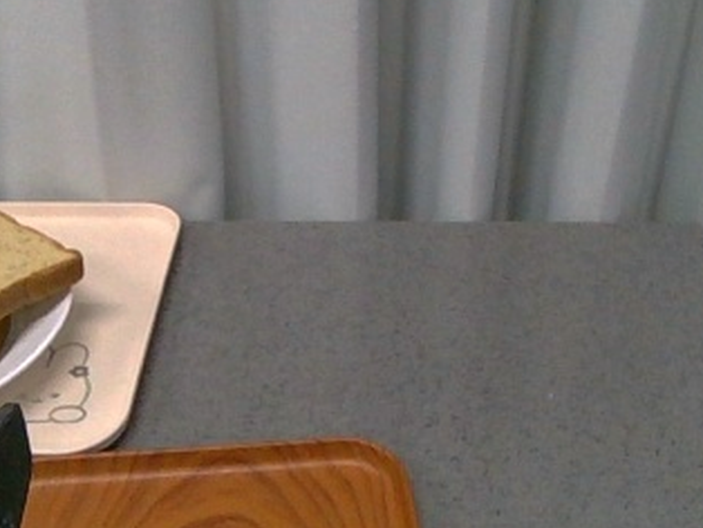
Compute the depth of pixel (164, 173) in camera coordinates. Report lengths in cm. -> 67.9 centimetres
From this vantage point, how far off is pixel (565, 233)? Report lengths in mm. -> 697 millimetres
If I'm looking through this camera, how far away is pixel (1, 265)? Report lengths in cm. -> 50.5 centimetres
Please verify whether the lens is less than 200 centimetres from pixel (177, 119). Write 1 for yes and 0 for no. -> 1
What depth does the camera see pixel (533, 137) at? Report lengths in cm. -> 70.8 centimetres
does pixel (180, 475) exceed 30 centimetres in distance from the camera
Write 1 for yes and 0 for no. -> 1
